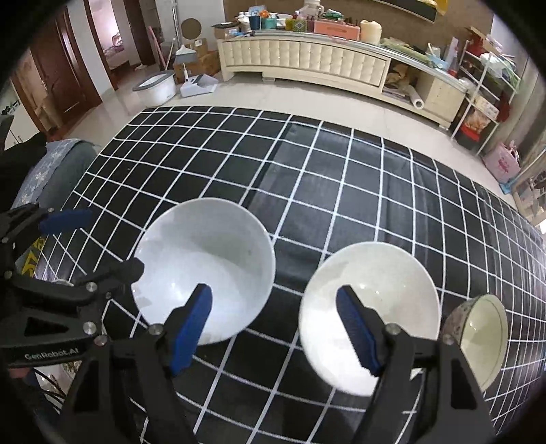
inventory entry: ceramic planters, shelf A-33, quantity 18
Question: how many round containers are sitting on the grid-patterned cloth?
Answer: three of them

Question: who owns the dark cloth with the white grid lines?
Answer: i can't tell who owns it from the photo.

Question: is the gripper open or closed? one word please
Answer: open

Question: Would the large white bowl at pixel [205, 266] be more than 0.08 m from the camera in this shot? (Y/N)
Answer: Y

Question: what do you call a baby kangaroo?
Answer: a joey

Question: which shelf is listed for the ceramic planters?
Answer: shelf A-33

